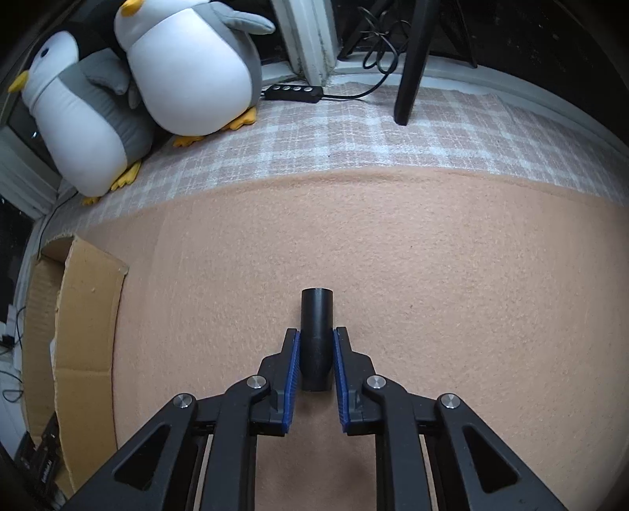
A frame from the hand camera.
What distance separates the point at column 331, row 253 from the camera?
Options: 499 mm | 269 mm | 145 mm
145 mm
What distance separates the point at column 344, row 80 from the camera?
Options: 100 mm | 444 mm | 211 mm | 934 mm
211 mm
What distance separates the point at column 240, row 252 from the camera?
Options: 298 mm | 43 mm | 156 mm | 81 mm
156 mm
